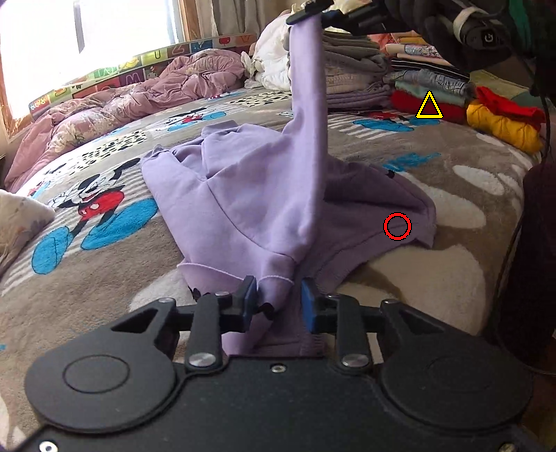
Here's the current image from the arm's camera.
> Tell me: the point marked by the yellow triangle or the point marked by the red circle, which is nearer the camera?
the point marked by the red circle
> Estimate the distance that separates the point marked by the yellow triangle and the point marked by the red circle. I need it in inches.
19.7 inches
